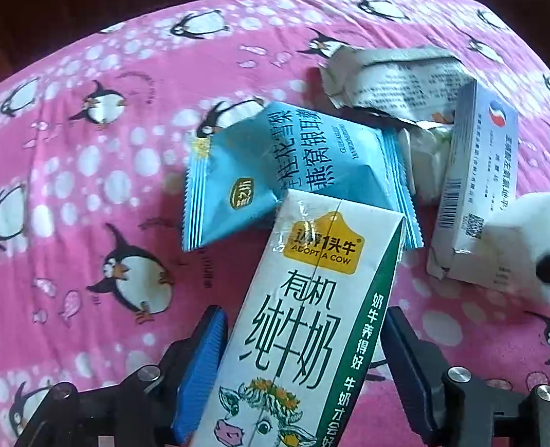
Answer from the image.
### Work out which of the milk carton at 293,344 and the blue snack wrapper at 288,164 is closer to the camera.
Closer: the milk carton

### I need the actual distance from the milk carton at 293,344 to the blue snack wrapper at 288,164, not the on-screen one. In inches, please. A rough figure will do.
My estimate is 3 in.

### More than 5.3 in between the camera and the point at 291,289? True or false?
False

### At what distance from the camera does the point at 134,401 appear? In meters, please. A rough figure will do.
About 0.06 m.

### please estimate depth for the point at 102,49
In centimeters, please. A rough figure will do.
The depth is 24 cm.

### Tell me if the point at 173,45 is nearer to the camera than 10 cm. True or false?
False

